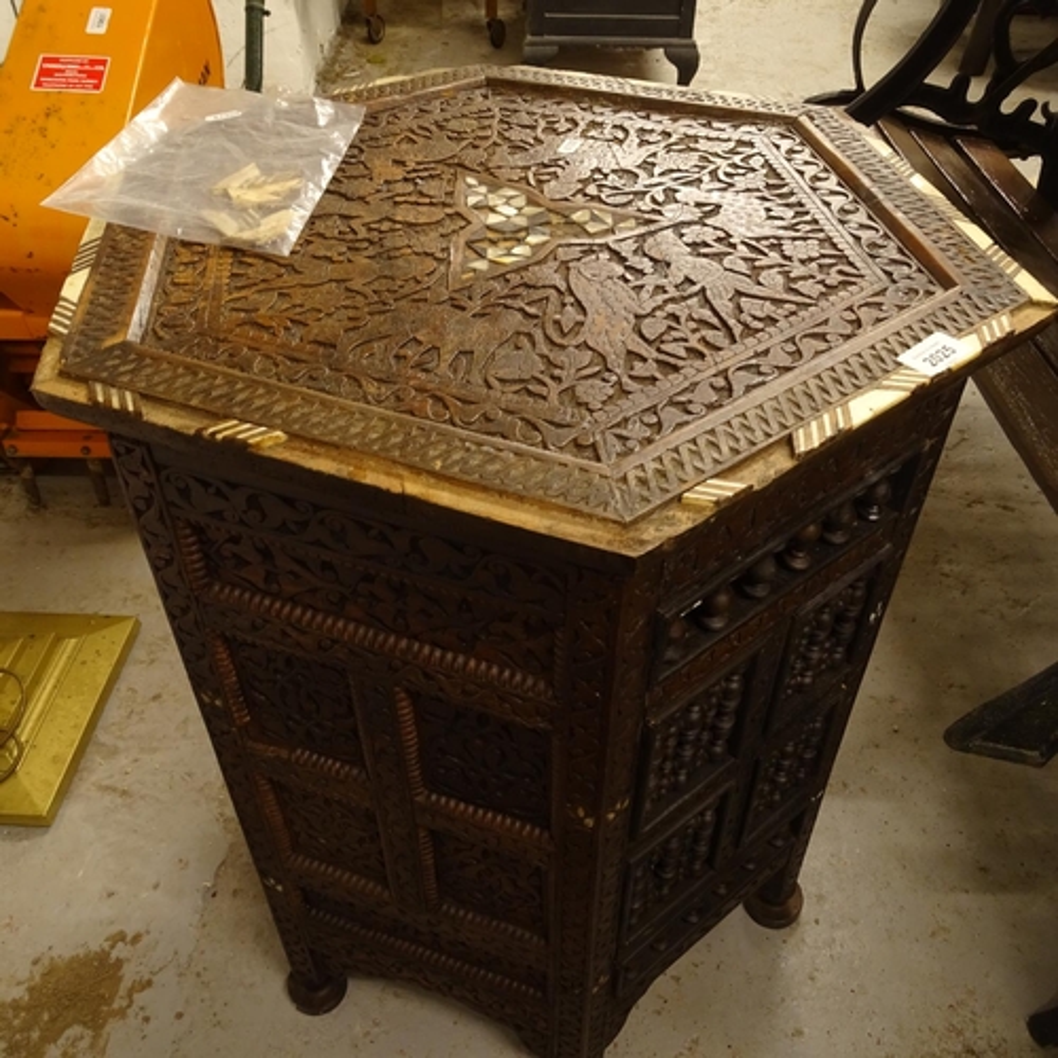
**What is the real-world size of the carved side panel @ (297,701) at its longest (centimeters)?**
9.6cm

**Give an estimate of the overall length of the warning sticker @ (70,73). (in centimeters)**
6.1cm

